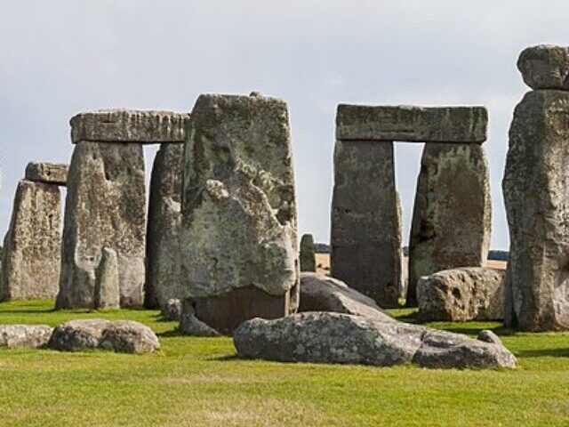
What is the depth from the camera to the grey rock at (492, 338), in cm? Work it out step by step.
Opposite edges: (477, 337), (503, 342)
Actual span across the view: about 29.1 cm
Span in the image = sqrt((503 - 477)^2 + (342 - 337)^2) = 26 px
Focal length: about 1430 px
Depth = focal length * actual span / span in the image = 1430 * 29.1 / 26 = 1600.5 cm
